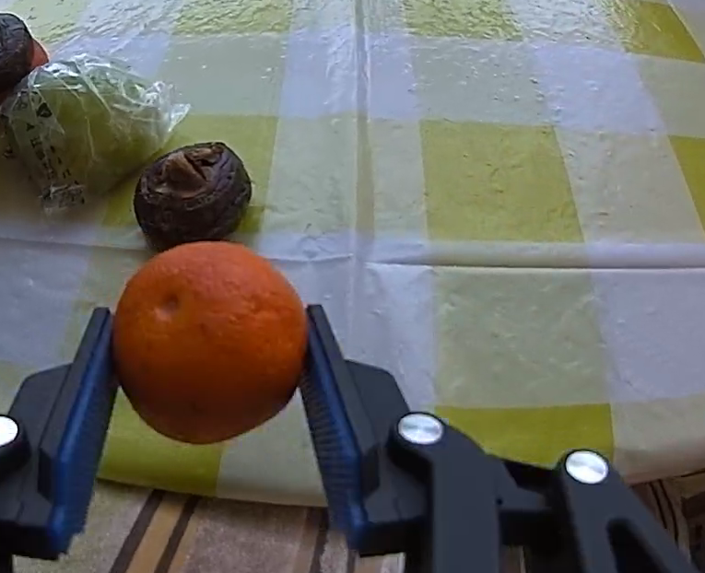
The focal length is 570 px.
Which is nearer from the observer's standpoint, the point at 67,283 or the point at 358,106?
the point at 67,283

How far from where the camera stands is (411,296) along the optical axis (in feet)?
0.570

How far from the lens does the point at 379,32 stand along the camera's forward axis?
239mm

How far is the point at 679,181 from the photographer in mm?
201

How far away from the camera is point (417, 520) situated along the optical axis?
0.248ft

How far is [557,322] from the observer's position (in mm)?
170

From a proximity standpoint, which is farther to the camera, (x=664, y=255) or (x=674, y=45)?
(x=674, y=45)

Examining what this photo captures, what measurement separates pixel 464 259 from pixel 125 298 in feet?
0.363

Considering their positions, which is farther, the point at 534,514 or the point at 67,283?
the point at 67,283

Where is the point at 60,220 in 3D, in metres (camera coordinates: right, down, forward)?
(-0.103, -0.022, 0.182)

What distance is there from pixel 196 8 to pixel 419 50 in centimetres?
11.4

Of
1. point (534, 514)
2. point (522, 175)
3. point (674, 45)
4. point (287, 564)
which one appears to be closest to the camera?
point (534, 514)

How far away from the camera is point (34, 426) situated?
0.255 ft

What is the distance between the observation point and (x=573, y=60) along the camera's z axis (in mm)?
236

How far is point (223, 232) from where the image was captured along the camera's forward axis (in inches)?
6.81

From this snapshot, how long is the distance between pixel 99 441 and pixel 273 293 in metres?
0.041

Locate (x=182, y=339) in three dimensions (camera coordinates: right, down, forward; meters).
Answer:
(-0.029, 0.010, 0.096)

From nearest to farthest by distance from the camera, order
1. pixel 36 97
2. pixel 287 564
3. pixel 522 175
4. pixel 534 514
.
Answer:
pixel 534 514 → pixel 287 564 → pixel 36 97 → pixel 522 175

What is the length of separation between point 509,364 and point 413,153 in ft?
0.277

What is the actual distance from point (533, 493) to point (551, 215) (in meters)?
0.128

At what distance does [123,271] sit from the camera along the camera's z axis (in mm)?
173

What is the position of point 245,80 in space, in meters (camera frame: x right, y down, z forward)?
(-0.043, -0.085, 0.220)

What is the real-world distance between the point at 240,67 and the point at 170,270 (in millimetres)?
152
